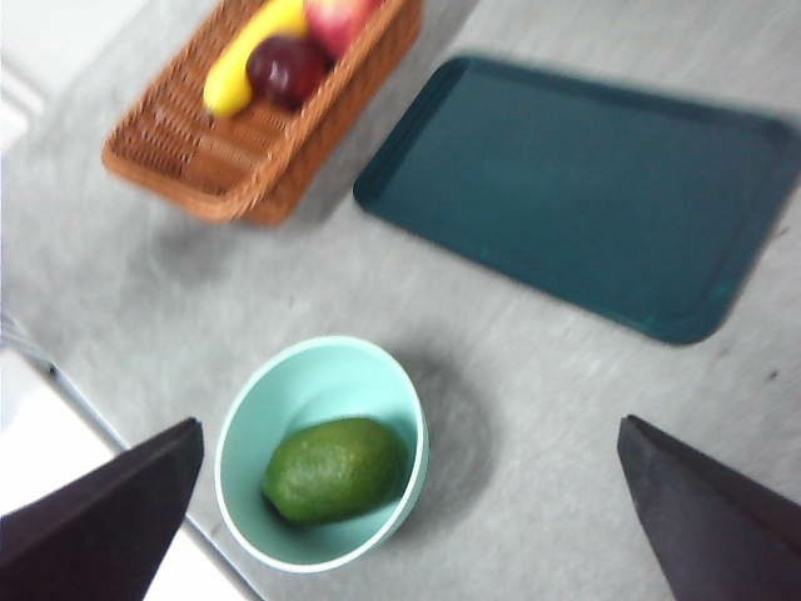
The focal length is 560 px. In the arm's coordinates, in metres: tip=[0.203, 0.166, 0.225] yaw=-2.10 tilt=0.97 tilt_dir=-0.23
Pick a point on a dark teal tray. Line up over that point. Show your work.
Dark teal tray: pixel (630, 203)
Where the gripper would land: (564, 550)
Error right in the picture: about 0.067 m
Error up in the picture: about 0.193 m
Picture right, in the arm's axes = (cos(yaw), sin(yaw)) = (cos(-2.10), sin(-2.10)) = (-0.505, -0.863)
Picture up, in the arm's axes = (-sin(yaw), cos(yaw)) = (0.863, -0.505)
Move = error right * picture right + error up * picture up = 0.067 * (-0.505, -0.863) + 0.193 * (0.863, -0.505) = (0.133, -0.155) m
Target = tip + move = (0.203, 0.166) + (0.133, -0.155) = (0.336, 0.011) m
Distance to move = sqrt(0.133^2 + (-0.155)^2) = 0.204 m
Already lined up (within 0.02 m)? 0.204 >= 0.02, so no
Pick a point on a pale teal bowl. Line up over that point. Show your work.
Pale teal bowl: pixel (329, 378)
Where the gripper would land: (564, 550)
Error right in the picture: about -0.124 m
Error up in the picture: about 0.098 m
Picture right, in the arm's axes = (cos(yaw), sin(yaw)) = (cos(-2.10), sin(-2.10)) = (-0.505, -0.863)
Picture up, in the arm's axes = (-sin(yaw), cos(yaw)) = (0.863, -0.505)
Move = error right * picture right + error up * picture up = -0.124 * (-0.505, -0.863) + 0.098 * (0.863, -0.505) = (0.147, 0.058) m
Target = tip + move = (0.203, 0.166) + (0.147, 0.058) = (0.350, 0.224) m
Distance to move = sqrt(0.147^2 + 0.058^2) = 0.158 m
Already lined up (within 0.02 m)? 0.158 >= 0.02, so no
